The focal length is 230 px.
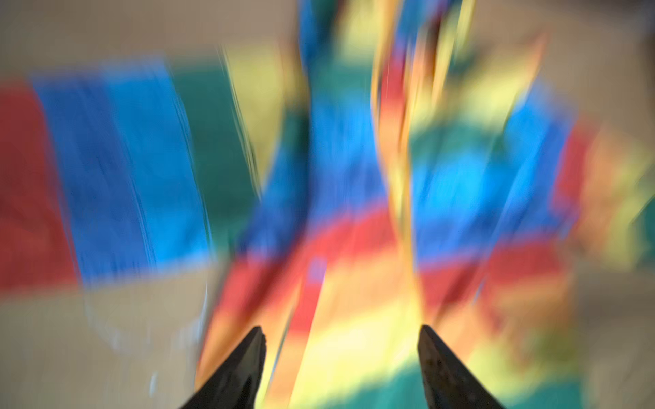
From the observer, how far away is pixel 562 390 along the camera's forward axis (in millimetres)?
299

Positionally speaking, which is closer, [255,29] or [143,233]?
[143,233]

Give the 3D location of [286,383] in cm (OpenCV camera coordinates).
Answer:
(-4.2, 16.3, 22.2)

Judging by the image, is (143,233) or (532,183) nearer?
(143,233)

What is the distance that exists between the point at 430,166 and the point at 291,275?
0.647 ft

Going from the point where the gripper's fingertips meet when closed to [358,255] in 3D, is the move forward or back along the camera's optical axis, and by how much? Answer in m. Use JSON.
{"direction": "forward", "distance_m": 0.153}

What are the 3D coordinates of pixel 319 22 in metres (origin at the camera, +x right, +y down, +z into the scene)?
(-0.013, -0.202, 0.271)

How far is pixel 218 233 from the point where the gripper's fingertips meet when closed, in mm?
168

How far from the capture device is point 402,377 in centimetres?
25.0

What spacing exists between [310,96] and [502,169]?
261mm

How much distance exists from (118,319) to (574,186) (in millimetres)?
573

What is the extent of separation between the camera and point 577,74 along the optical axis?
0.36 metres

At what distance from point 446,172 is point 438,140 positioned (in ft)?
0.12

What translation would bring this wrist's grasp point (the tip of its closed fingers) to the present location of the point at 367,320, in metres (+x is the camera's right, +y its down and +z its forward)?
(0.040, 0.067, 0.152)

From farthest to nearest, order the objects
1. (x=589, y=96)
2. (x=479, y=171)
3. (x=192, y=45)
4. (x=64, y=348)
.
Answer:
(x=589, y=96) → (x=479, y=171) → (x=192, y=45) → (x=64, y=348)

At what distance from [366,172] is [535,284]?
0.27 metres

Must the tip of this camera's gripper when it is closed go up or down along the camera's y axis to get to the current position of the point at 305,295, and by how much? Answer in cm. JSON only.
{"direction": "down", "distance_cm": 3.6}

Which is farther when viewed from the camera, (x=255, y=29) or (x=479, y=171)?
(x=479, y=171)

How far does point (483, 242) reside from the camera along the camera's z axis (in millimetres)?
288

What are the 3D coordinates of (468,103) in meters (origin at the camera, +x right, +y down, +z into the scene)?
(0.174, -0.119, 0.287)

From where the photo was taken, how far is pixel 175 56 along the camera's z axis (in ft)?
0.78

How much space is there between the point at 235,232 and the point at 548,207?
16.06 inches

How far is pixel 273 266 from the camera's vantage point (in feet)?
0.75

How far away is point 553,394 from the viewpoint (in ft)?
0.97

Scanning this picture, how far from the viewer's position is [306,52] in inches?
10.39

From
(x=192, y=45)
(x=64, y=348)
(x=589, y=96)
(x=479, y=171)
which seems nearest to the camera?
(x=64, y=348)

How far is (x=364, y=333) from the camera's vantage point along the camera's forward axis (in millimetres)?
245
